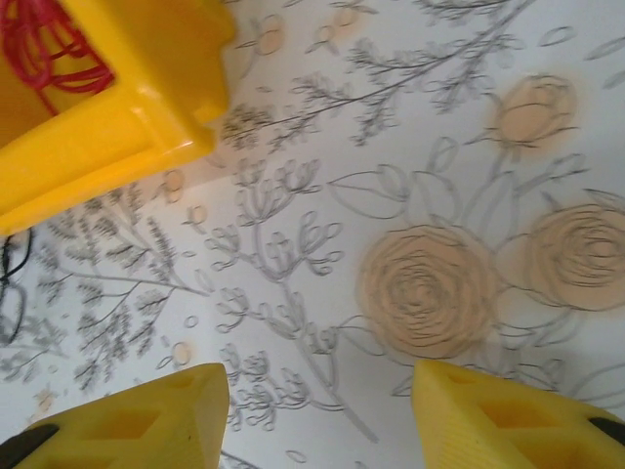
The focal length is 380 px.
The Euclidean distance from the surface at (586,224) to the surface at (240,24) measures 0.134 m.
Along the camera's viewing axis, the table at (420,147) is 0.112 m out.
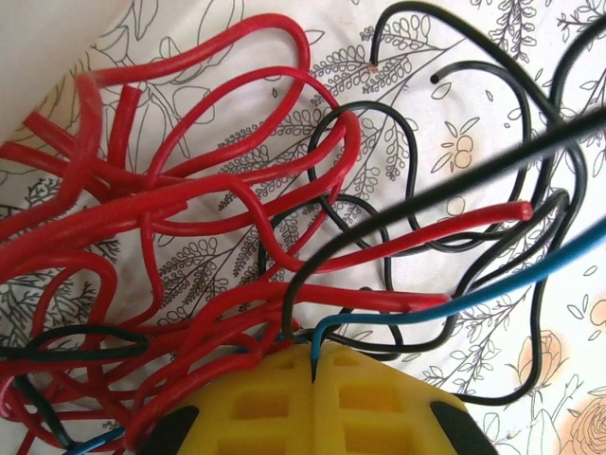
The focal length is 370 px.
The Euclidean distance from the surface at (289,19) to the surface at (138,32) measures 0.033 m.
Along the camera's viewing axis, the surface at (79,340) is 0.084 m out.
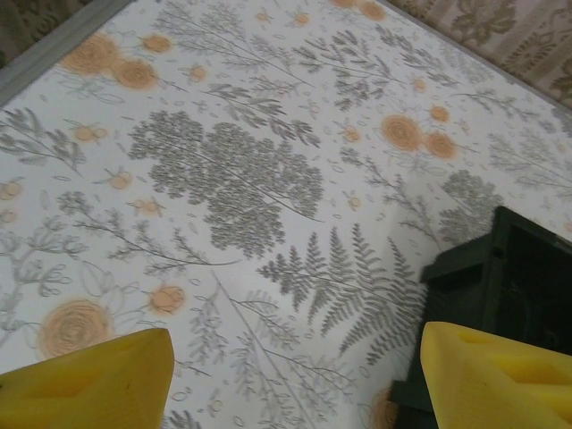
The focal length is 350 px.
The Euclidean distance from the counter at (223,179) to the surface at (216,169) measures 0.010 m.
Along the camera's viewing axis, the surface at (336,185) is 0.292 m out.
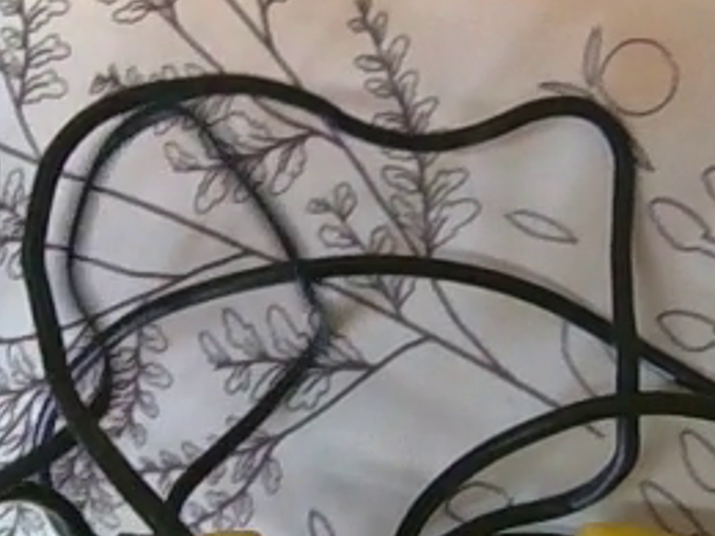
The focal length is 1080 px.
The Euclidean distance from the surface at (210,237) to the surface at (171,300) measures 0.008 m.
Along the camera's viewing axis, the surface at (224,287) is 0.110 m out.
